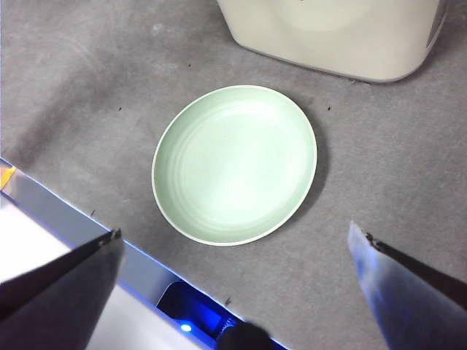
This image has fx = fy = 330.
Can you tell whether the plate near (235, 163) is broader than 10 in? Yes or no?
no
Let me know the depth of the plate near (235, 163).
That's 0.392 m.
